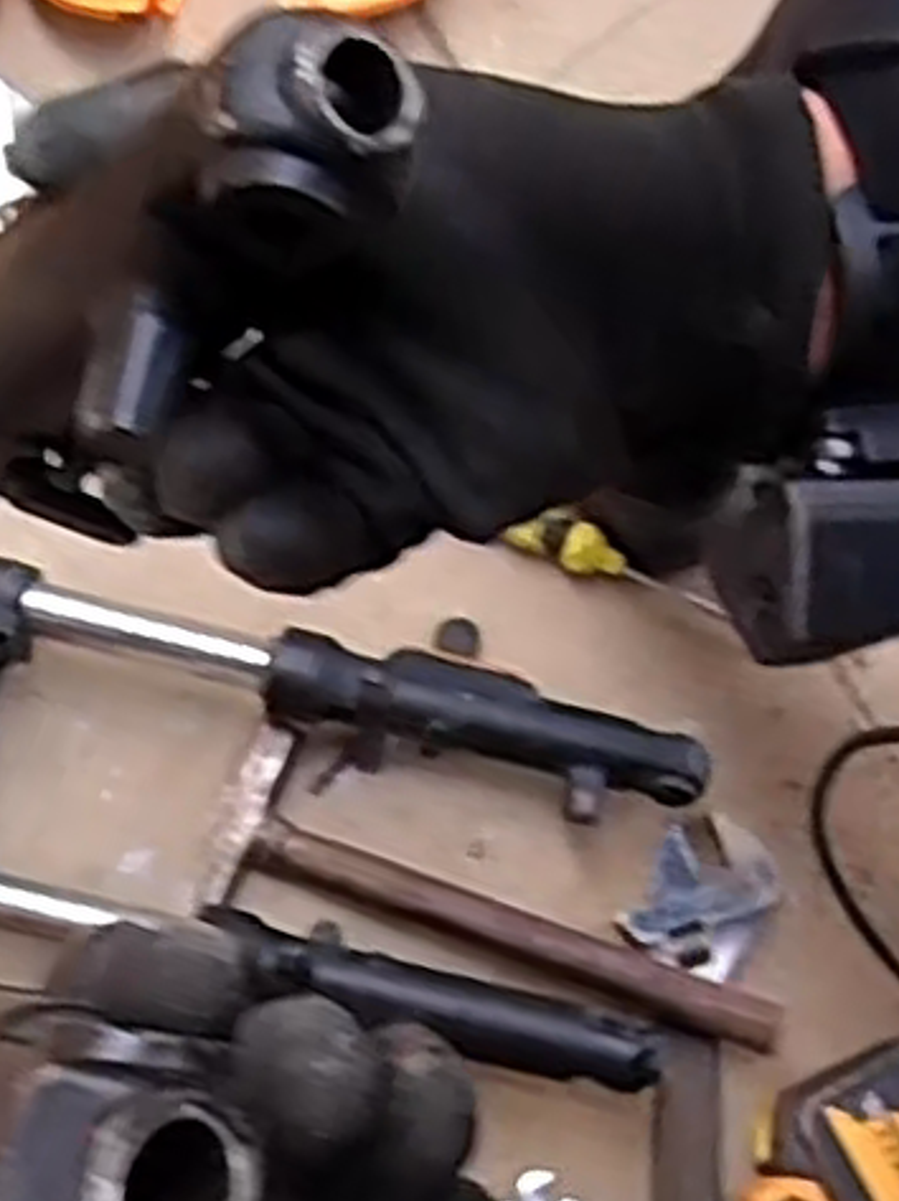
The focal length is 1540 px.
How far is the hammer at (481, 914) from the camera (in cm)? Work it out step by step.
Edges: (209, 859), (782, 1009)
Physical size across the view: about 28.2 cm
Size in the image = sqrt((782 - 209)^2 + (1009 - 859)^2) = 592 px
Distance from the camera = focal length * physical size / size in the image = 1540 * 28.2 / 592 = 73.4 cm
